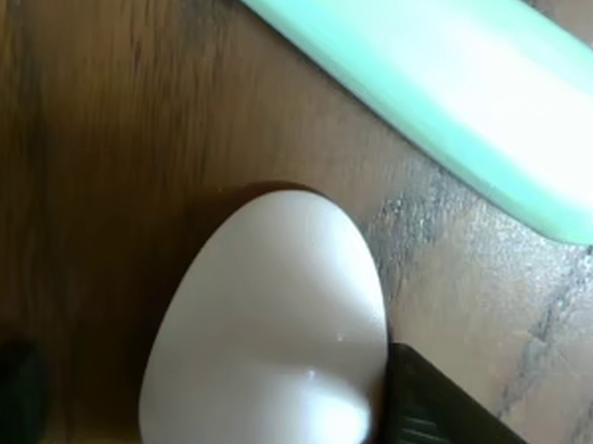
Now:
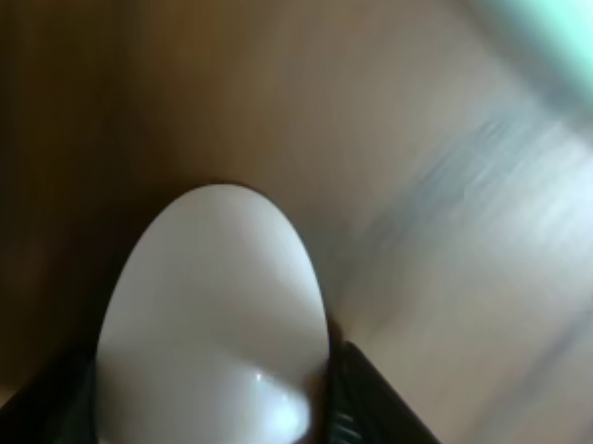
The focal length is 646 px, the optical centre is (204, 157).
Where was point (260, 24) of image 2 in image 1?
[177, 137]
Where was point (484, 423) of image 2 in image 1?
out of view
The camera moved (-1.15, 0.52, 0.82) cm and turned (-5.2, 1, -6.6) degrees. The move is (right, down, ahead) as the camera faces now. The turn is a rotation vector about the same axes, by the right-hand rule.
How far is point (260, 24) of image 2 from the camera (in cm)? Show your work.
Same point in image 1: (177, 137)
Lens distortion: small
Corrected for the turn = (177, 137) rotated by (5.2, -1, 6.6) degrees = (171, 74)
Disparity in x = 171 − 260 = -89 px
Pixels from centre = 171 − 204 = -33 px
Depth = (focal length × move right − pixels from centre × move ahead) / disparity = (646 × (-1.15) − (-33) × 0.82) / (-89) = (-742.9 − (-27.06)) / (-89) = -715.84 / (-89) = 8.0 cm
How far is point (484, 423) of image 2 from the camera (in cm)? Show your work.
Same point in image 1: out of view, so can't triangulate
Depth by eye ≈ 9.8 cm
